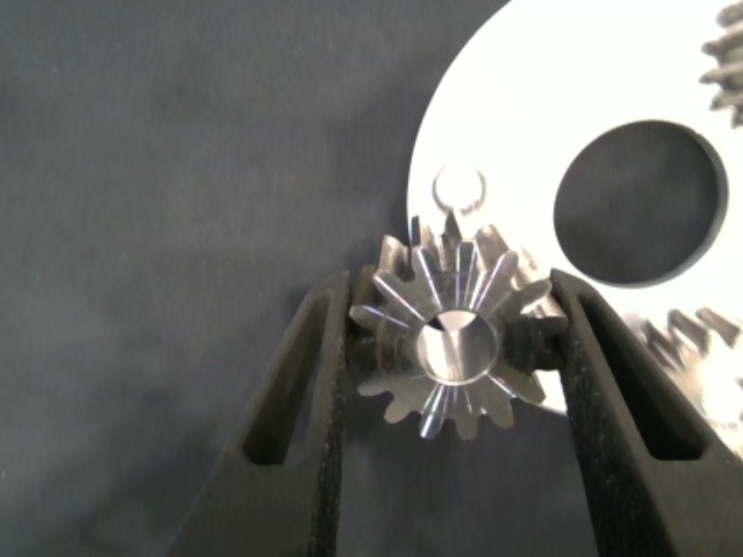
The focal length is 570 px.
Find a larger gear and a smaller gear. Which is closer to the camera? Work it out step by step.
Larger gear: at (463, 289), depth ≈ 10.6 cm
Smaller gear: at (731, 375), depth ≈ 15.4 cm
Comparison: 10.6 < 15.4
Closer: larger gear
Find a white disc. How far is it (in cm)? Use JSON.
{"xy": [572, 69], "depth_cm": 16.0}
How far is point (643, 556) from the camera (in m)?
0.072
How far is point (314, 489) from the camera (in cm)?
7.2
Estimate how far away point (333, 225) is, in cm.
18.8
